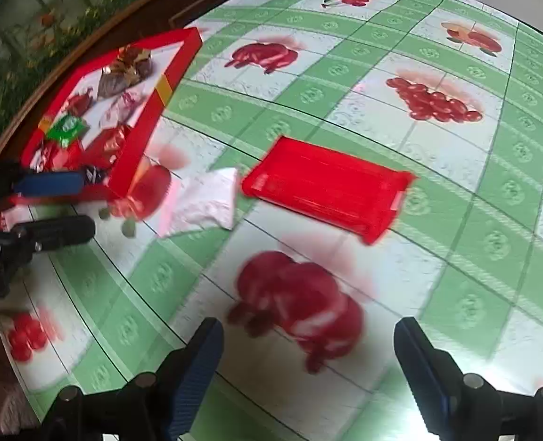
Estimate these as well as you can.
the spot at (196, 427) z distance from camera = 0.151 meters
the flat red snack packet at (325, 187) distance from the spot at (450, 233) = 0.090 meters
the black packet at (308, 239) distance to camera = black packet not found
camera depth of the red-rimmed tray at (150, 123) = 0.277 meters
